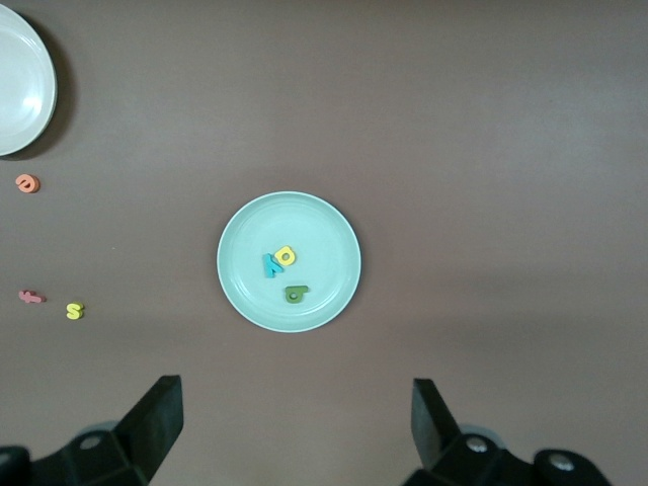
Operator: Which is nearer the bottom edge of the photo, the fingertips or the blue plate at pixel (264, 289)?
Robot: The fingertips
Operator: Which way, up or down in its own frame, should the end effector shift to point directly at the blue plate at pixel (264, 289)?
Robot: Down
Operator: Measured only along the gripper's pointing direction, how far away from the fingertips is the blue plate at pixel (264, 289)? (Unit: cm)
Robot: Approximately 40.1 cm
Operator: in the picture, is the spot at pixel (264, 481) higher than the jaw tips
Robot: No
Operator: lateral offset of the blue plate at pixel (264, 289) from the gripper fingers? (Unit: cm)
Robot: 7.5 cm left
